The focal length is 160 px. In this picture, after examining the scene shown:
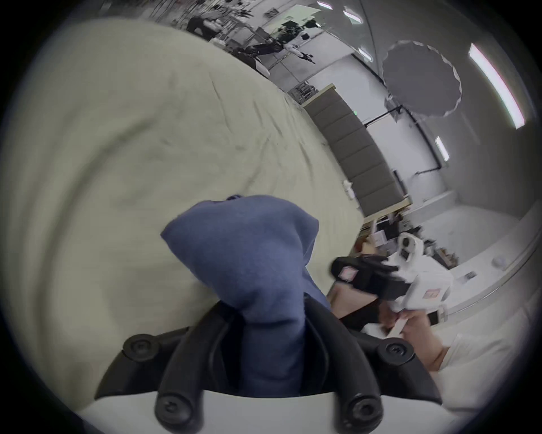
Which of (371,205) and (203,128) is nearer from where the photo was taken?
(203,128)

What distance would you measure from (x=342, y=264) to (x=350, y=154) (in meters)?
1.154

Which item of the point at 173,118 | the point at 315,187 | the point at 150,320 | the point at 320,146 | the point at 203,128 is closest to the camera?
the point at 150,320

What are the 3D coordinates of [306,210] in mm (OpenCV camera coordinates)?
(82, -16, 367)

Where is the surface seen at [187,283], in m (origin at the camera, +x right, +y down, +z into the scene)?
(-0.078, 0.062, 0.130)

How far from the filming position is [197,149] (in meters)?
0.197

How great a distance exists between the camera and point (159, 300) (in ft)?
0.342

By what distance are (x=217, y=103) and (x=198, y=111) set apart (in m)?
0.081

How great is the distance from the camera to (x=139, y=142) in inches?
5.18

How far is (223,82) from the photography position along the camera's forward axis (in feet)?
1.114

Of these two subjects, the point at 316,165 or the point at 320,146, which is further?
the point at 320,146

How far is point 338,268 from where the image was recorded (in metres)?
0.215

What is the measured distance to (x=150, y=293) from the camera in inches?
3.97

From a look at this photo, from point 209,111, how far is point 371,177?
3.811 feet

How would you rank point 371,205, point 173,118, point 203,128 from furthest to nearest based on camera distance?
point 371,205
point 203,128
point 173,118

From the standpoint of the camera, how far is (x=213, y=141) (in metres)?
0.226

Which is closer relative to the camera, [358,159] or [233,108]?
[233,108]

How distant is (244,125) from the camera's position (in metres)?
0.319

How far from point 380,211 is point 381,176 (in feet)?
0.867

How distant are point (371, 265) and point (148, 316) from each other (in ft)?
0.904

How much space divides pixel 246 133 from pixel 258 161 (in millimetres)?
74

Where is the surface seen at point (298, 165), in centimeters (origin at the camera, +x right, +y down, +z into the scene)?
(7.9, -15.1, 44.8)

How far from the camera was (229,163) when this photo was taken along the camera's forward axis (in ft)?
0.766
